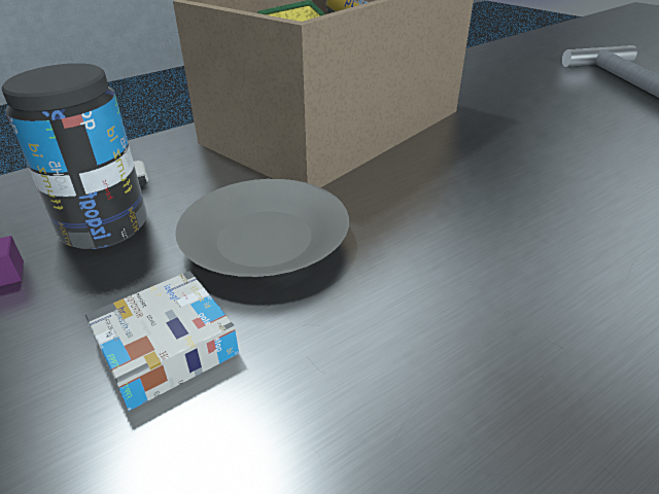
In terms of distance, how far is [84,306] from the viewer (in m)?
0.390

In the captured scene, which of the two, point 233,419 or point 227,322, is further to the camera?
point 227,322

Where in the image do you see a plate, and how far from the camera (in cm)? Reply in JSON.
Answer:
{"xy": [262, 227], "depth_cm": 47.1}

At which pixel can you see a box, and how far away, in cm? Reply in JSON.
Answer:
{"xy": [162, 338], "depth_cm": 32.3}

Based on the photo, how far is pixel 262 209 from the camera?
49.6 centimetres

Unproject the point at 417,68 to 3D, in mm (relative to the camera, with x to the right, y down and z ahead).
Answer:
(102, -210, 589)

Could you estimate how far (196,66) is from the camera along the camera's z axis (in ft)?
1.836

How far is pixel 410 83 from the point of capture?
1.937 ft

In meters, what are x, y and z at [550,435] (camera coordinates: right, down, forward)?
(0.130, 0.112, 0.302)

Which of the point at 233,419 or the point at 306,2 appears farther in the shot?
the point at 306,2

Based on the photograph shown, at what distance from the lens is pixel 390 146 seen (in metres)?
0.614

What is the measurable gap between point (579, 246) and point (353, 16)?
29.5 centimetres

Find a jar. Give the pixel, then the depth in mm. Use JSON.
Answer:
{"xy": [76, 152], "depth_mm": 391}

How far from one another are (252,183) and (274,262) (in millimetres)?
116

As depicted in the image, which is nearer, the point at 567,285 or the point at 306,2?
the point at 567,285

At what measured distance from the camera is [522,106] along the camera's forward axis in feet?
2.351

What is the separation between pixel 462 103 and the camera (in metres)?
0.730

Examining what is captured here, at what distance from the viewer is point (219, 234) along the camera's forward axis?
464 millimetres

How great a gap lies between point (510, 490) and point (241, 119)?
43.4 cm

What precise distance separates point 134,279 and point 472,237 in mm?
306
